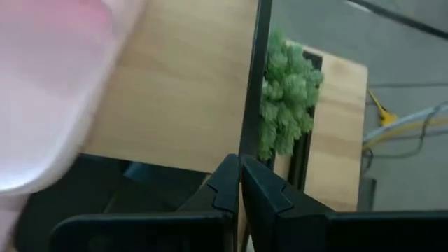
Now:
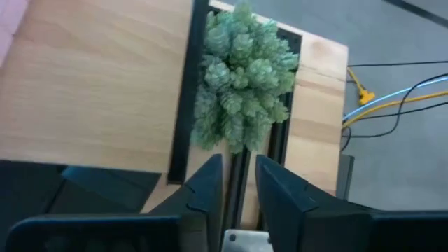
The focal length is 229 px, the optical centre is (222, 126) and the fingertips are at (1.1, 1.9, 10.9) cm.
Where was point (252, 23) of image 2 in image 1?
[284, 45]
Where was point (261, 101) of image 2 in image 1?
[292, 111]
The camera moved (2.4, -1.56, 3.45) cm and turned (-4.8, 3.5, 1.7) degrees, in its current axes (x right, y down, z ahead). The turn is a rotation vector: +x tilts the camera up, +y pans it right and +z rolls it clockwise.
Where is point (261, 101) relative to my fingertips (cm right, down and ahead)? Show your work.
Match in image 1: (292, 111)
Lens distortion: small
Without the rotation = (292, 111) rotated by (4.8, -3.5, -1.7) degrees = (277, 90)
Disparity in x = 277 - 261 = 16 px
Pixels from centre = 277 - 222 = 55 px
Depth = (focal length * move right - pixels from centre * move ahead) / disparity = (229 * 2.4 - 55 * 3.45) / 16 = (549.6 - 189.75) / 16 = 359.85 / 16 = 22.5 cm
Right of the camera = (x - centre x) * depth / focal length = (261 - 222) * 22.5 / 229 = 3.8 cm
Down from the camera = (y - centre y) * depth / focal length = (101 - 126) * 22.5 / 229 = -2.5 cm
Offset = (right, down, depth) - fingertips = (3.8, -2.5, 22.5) - (1.1, 1.9, 10.9) = (2.7, -4.4, 11.6) cm
Between the fingers? no
